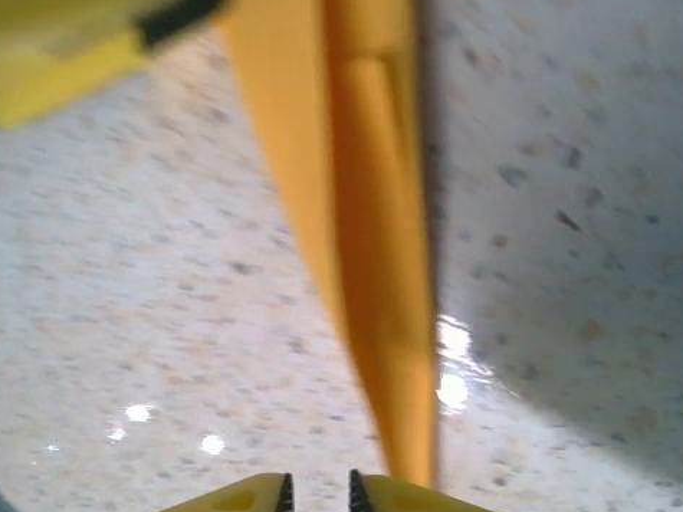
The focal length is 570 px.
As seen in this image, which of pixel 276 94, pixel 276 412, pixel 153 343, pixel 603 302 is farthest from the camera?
pixel 153 343

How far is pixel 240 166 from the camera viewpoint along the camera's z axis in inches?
5.24

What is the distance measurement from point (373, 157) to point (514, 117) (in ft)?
0.087

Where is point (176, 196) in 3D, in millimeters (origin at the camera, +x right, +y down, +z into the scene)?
(-44, -16, 149)

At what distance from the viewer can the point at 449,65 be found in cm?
10.1

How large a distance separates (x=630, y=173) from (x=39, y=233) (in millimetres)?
184

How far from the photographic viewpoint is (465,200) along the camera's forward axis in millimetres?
105

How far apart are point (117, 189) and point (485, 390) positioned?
0.117 meters

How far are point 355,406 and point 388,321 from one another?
27 mm

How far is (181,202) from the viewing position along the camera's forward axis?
148mm

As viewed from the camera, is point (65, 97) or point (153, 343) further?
point (153, 343)

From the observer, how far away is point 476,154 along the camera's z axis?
0.333ft

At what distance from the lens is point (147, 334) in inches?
6.74

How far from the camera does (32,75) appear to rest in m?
0.118

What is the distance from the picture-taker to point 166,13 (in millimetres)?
113

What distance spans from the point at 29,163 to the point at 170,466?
0.113 metres

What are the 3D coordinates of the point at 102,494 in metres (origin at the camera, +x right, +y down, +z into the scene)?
(-0.096, 0.095, 0.215)

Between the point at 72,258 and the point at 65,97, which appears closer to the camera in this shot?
the point at 65,97

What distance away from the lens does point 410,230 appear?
109 millimetres

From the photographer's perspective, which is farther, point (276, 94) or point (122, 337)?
point (122, 337)

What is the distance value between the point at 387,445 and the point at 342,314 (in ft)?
0.100

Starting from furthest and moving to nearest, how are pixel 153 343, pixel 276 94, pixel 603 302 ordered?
pixel 153 343 > pixel 276 94 > pixel 603 302

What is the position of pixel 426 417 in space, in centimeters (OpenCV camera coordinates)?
(1.8, 3.4, 11.7)
